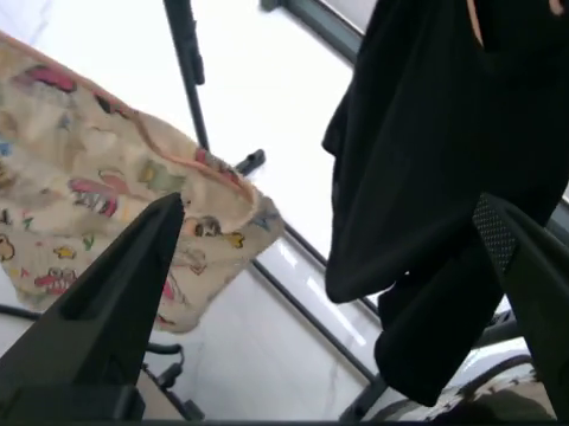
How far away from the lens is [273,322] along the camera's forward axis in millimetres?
1113

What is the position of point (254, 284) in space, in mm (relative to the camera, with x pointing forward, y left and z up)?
(1153, 88, -214)

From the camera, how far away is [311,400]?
3.432 ft

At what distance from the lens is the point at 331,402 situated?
1047 millimetres

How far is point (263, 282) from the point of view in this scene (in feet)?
3.809

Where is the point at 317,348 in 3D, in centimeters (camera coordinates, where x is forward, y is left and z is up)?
(109.8, -9.5, -39.0)

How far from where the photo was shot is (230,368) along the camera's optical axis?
3.434 feet

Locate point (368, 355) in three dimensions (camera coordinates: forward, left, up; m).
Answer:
(1.106, -0.245, -0.416)

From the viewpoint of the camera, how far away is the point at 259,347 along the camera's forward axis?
3.539ft

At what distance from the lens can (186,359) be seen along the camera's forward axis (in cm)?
104.5

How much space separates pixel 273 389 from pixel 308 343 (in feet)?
0.518

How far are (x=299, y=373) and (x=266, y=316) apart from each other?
18.2 centimetres

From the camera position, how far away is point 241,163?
131.0cm

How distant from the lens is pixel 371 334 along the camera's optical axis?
3.727ft
